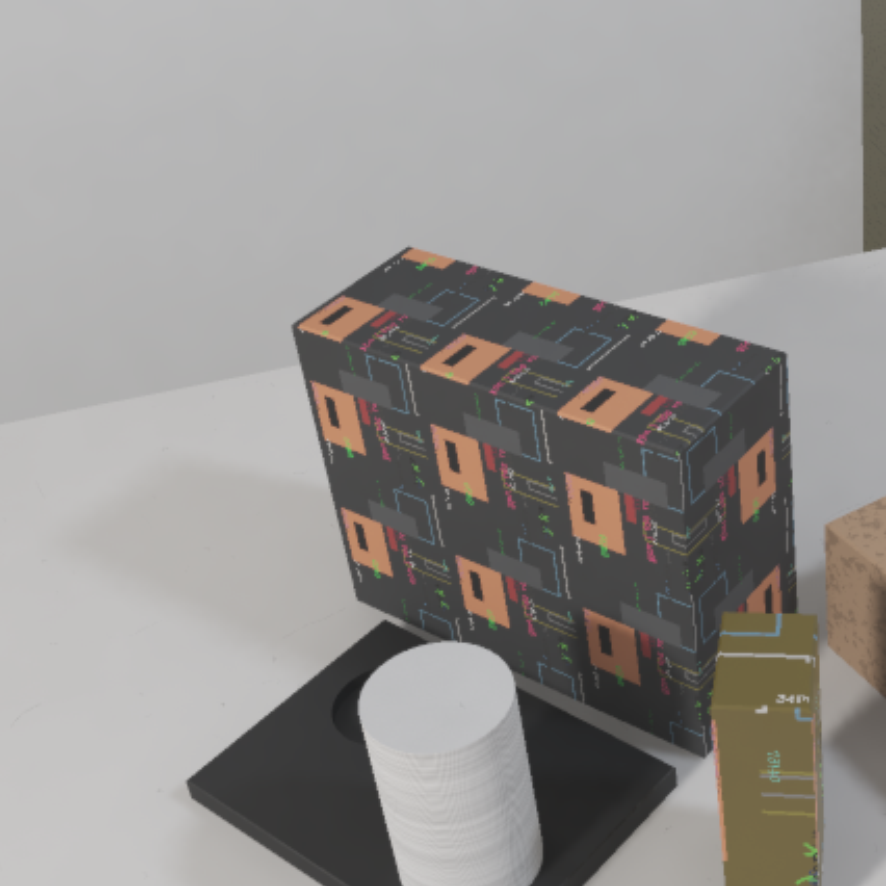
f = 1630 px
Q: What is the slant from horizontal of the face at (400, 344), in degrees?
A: 0
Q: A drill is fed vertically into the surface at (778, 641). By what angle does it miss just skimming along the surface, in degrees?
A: 90
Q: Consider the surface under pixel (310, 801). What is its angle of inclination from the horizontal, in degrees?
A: 0
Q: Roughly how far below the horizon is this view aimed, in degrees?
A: 34
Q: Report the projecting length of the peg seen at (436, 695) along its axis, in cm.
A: 6.3
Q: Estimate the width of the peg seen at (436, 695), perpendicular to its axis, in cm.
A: 4.2
